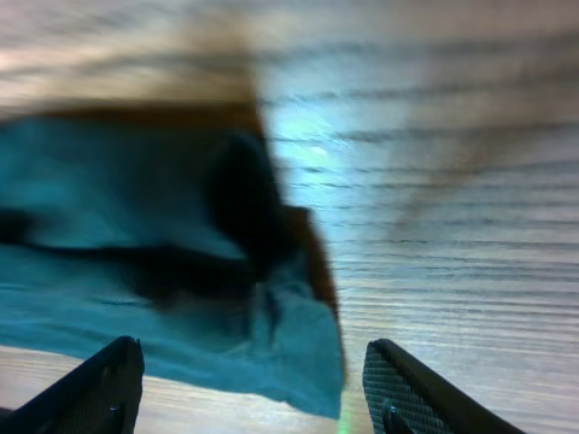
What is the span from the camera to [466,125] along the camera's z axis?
74 mm

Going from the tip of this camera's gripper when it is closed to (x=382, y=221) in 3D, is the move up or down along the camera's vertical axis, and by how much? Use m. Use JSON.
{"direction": "up", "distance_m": 0.033}

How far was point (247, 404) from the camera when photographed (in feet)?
0.725

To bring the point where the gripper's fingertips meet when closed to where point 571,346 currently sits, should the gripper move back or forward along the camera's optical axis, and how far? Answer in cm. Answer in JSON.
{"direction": "forward", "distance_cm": 2.4}

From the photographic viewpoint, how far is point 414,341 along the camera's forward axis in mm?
134

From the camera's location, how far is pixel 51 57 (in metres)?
0.077

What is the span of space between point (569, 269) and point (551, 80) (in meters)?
0.051

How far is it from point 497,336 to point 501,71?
0.283ft

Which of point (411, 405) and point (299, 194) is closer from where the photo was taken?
point (411, 405)

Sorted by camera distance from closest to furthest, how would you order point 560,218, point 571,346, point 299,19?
1. point 299,19
2. point 560,218
3. point 571,346

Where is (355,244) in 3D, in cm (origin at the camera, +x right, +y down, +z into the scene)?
(1.7, 0.7, 10.3)

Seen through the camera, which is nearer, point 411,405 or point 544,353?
point 411,405

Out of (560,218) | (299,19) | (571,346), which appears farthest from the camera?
(571,346)

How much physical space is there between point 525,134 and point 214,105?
0.192 feet

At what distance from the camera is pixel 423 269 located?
10.6cm

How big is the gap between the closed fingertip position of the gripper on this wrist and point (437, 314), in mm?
59

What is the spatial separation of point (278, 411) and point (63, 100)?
19.7 cm

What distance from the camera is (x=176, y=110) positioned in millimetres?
82

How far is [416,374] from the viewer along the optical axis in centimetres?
7.4

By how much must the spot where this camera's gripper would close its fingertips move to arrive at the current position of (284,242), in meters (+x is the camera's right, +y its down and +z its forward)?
(0.008, -0.027, 0.013)

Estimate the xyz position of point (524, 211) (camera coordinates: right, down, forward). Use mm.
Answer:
(49, -1, 86)

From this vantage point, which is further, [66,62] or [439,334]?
[439,334]

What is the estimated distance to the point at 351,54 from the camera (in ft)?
0.222

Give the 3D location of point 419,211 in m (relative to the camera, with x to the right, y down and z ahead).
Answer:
(0.029, -0.001, 0.092)

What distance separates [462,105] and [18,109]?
0.098m

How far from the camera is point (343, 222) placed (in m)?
0.098

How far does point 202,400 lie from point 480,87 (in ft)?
0.757
